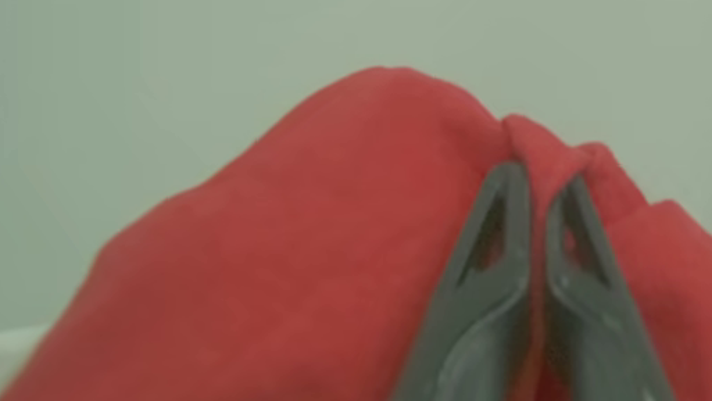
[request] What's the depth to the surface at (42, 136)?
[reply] 526 millimetres
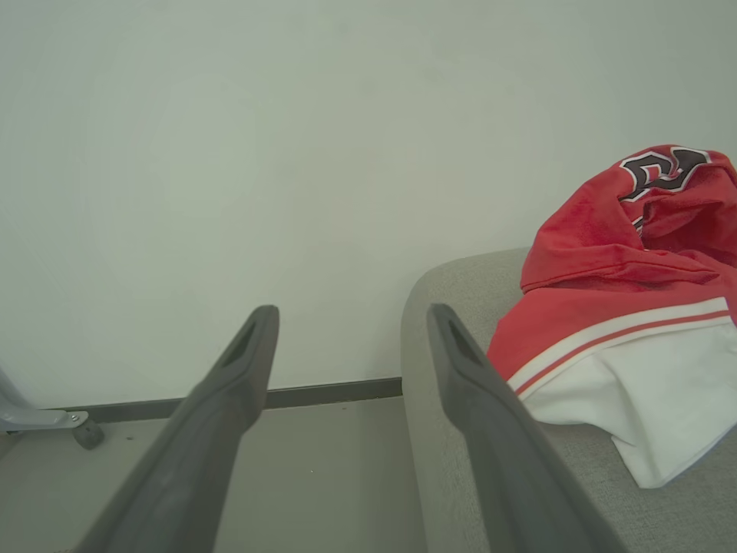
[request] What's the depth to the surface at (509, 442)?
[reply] 69 millimetres
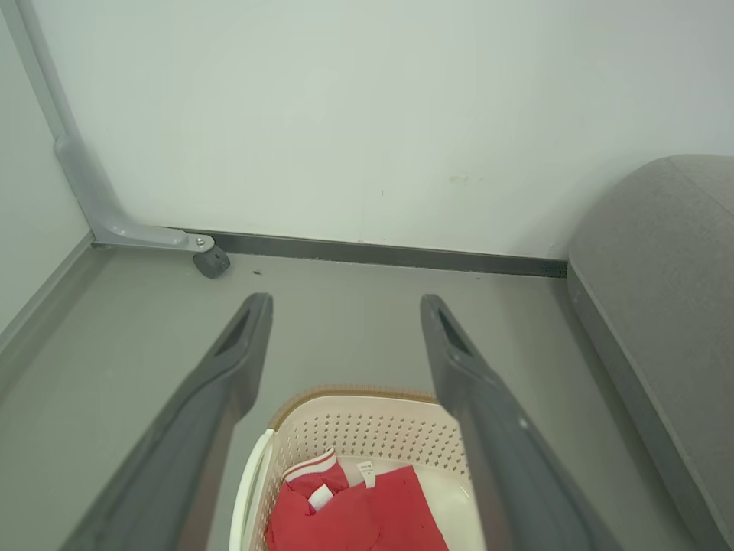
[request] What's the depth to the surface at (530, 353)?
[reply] 677 millimetres
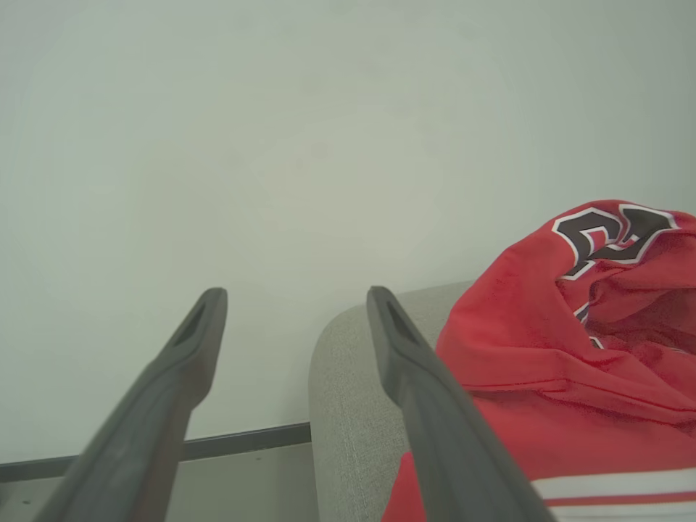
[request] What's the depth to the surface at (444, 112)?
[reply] 469 millimetres
